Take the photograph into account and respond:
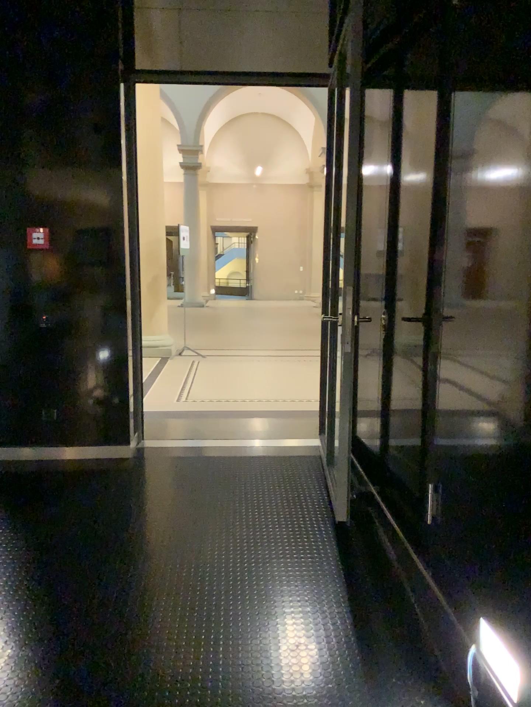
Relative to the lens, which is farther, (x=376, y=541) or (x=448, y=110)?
(x=376, y=541)

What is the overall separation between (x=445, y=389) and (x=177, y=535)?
1561 millimetres

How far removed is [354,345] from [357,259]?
1.37 feet

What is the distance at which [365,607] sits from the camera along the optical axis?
7.98ft

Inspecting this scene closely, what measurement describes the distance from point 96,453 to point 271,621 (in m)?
2.04

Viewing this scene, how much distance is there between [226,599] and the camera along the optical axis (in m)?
2.46

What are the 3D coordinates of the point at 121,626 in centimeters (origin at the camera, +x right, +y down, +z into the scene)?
(-56, 110, 229)

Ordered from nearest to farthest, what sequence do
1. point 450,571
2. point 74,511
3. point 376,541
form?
point 450,571 → point 376,541 → point 74,511

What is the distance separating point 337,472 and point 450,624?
1347mm

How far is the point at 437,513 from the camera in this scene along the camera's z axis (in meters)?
2.25

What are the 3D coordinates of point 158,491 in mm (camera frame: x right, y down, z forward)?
(-635, 868, 3488)

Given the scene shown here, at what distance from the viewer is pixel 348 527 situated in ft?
10.1

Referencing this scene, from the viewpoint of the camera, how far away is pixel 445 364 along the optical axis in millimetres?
2230

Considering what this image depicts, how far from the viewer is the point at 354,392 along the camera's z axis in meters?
2.95

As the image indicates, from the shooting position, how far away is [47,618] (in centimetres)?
236

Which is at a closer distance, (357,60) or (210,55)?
(357,60)

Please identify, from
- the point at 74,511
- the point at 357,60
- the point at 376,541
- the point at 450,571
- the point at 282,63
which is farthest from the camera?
the point at 282,63

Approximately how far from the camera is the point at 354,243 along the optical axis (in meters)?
2.82

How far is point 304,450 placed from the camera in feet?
14.0

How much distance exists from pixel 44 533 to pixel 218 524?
2.86 feet

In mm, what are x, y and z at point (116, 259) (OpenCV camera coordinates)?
(-969, -564, 3836)

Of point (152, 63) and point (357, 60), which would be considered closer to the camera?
point (357, 60)

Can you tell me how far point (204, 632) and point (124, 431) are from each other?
6.43 feet
